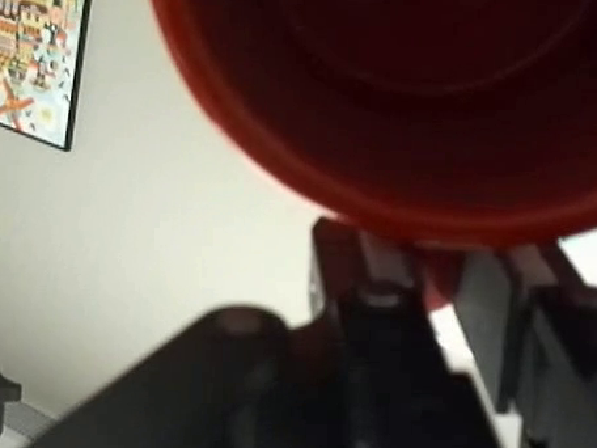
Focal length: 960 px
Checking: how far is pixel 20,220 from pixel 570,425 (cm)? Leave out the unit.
262.1
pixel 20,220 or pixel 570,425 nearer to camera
pixel 570,425
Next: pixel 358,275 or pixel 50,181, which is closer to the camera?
pixel 358,275
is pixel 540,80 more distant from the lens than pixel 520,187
Yep.
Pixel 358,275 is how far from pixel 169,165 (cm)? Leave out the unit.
223.4
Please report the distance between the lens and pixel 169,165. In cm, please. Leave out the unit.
234.3
